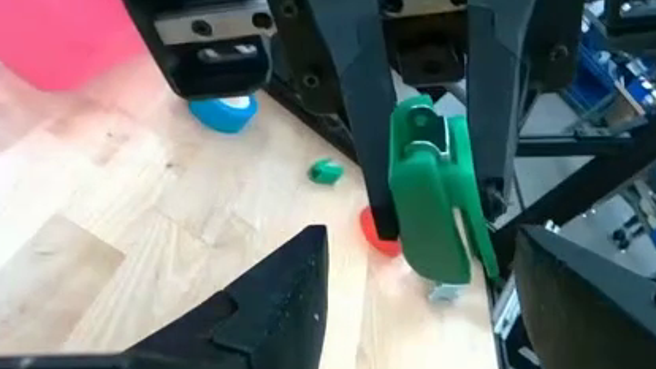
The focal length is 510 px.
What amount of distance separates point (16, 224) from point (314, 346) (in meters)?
0.270

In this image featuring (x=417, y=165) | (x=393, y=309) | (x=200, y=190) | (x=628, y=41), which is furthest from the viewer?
(x=393, y=309)

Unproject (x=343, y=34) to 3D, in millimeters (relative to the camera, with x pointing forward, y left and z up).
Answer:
(121, -4, 36)

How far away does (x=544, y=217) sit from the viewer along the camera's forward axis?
2.021ft

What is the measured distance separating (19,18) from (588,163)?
0.559 m

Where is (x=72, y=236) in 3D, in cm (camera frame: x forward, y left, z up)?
(31.8, 15.0, -3.0)

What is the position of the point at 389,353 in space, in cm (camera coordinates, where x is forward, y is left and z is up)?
(43.8, -5.2, -14.2)

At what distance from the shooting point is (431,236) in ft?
0.315

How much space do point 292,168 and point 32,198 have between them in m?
0.242

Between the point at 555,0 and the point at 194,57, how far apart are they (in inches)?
4.76

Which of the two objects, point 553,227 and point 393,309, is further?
point 553,227

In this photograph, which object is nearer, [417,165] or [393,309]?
[417,165]

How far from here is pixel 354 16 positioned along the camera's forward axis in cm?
12.3

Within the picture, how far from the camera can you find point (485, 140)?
0.098 metres

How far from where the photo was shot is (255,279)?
0.082m

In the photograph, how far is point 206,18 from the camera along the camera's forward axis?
16.1 cm

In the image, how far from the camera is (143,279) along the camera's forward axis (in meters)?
0.332

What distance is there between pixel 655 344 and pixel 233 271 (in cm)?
34.4

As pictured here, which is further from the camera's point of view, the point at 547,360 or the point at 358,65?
the point at 358,65

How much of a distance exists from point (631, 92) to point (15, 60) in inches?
216.63

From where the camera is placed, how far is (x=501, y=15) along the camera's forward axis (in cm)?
11.3

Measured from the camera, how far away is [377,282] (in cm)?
49.0

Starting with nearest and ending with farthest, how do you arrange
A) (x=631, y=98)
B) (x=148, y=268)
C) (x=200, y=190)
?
(x=148, y=268)
(x=200, y=190)
(x=631, y=98)
